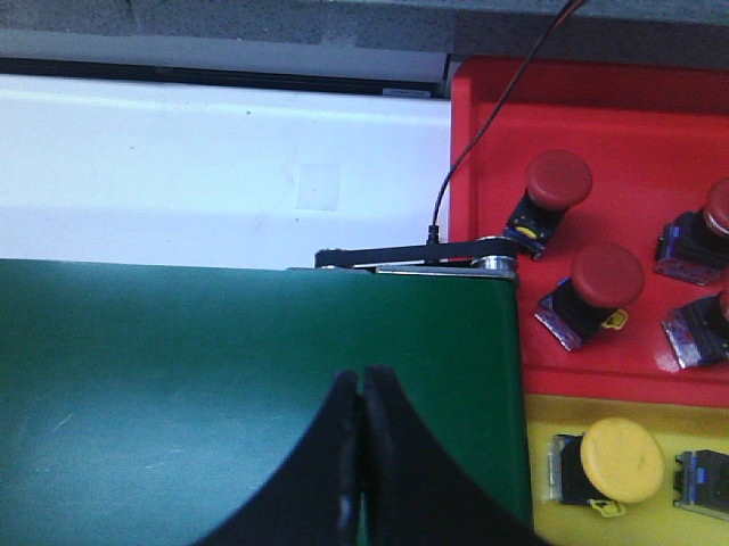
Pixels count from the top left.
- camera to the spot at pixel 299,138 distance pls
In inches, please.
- 17.1 inches
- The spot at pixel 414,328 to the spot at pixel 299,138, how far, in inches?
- 8.1 inches
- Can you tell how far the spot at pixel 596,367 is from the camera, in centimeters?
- 35.3 centimeters
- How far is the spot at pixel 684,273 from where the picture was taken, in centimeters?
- 37.2 centimeters
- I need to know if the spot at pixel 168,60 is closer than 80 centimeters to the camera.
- Yes
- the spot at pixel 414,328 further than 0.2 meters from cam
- Yes
